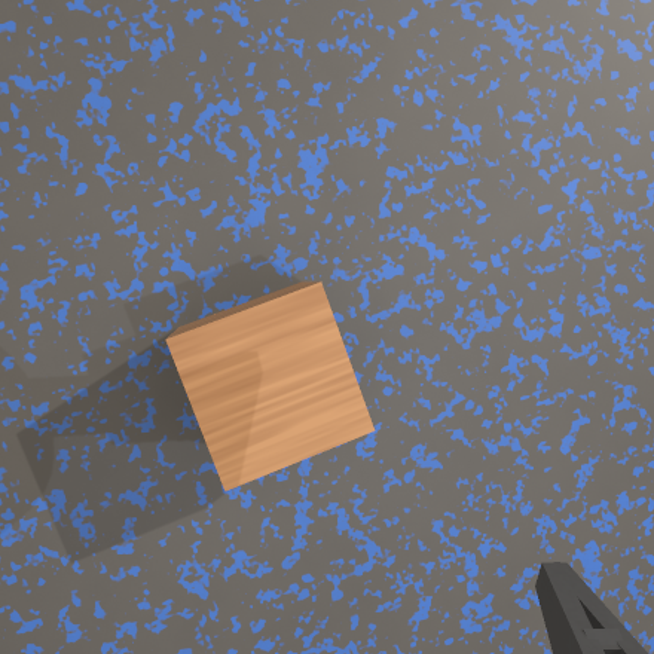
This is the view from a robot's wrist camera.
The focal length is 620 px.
The distance between the lens and the block located at (269,382) is 0.208 m.
In camera coordinates, the surface at (21,541) has a depth of 0.251 m.
The surface at (402,408) appears at a camera distance of 0.273 m.
The estimated distance from the block located at (269,382) to the surface at (100,544) is 0.114 m.
The estimated depth of the surface at (100,544) from the camera is 0.256 m.
The picture puts the surface at (177,176) at a depth of 0.251 m.
The camera sees the surface at (513,388) at a depth of 0.281 m.
